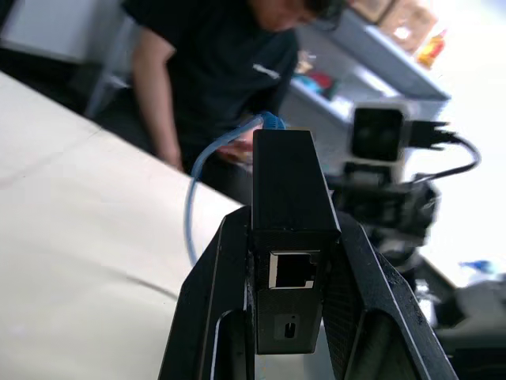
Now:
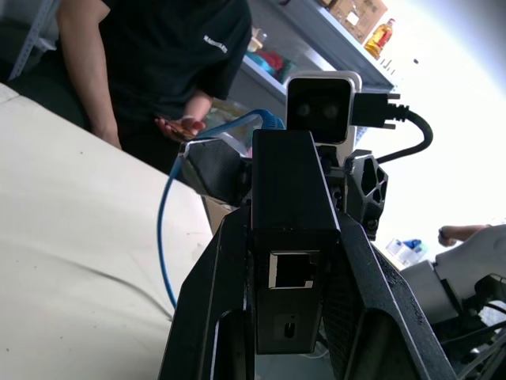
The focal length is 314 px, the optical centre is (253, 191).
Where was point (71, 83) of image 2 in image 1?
[140, 115]
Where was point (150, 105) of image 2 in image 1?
[207, 130]
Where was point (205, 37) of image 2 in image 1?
[256, 66]
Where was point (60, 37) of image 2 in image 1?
[133, 76]
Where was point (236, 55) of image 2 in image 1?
[285, 80]
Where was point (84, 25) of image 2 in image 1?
[152, 65]
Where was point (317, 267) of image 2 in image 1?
on the gripper
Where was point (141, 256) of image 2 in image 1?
hidden
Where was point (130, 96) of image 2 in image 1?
[190, 123]
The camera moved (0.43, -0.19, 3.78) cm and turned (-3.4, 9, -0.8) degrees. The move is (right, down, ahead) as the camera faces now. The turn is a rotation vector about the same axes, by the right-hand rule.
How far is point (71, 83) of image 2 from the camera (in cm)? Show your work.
Match in image 1: (140, 115)
Lens distortion: small
Corrected for the turn = (140, 115) rotated by (3.4, -9, 0.8) degrees = (79, 86)
Shift in x = 79 - 71 = 8 px, too small to triangulate
Depth by eye: about 75.0 cm
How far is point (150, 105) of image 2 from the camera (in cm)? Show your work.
Match in image 1: (207, 130)
Lens distortion: small
Corrected for the turn = (207, 130) rotated by (3.4, -9, 0.8) degrees = (155, 107)
Shift in x = 155 - 150 = 5 px, too small to triangulate
Depth by eye: about 90.0 cm
